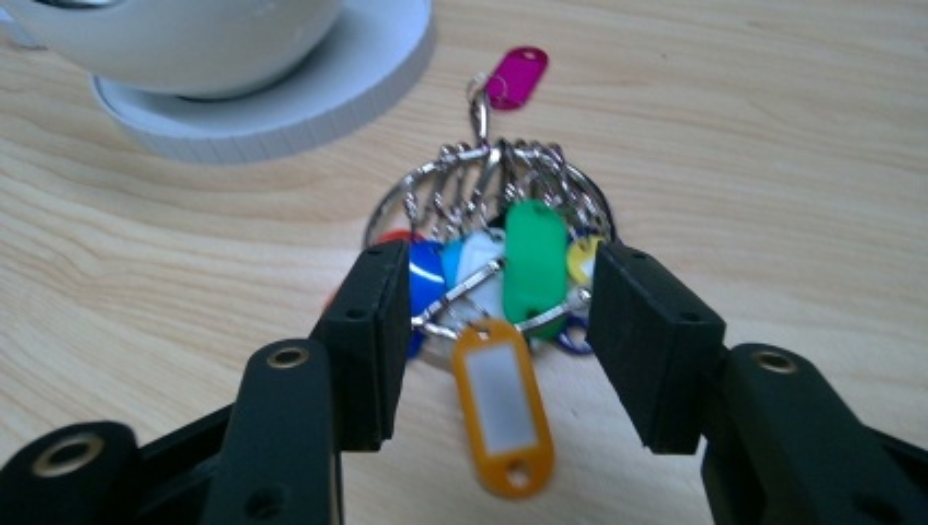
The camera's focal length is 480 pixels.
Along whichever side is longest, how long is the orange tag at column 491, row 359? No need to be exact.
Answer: Around 2 inches
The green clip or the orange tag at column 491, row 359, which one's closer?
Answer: The orange tag
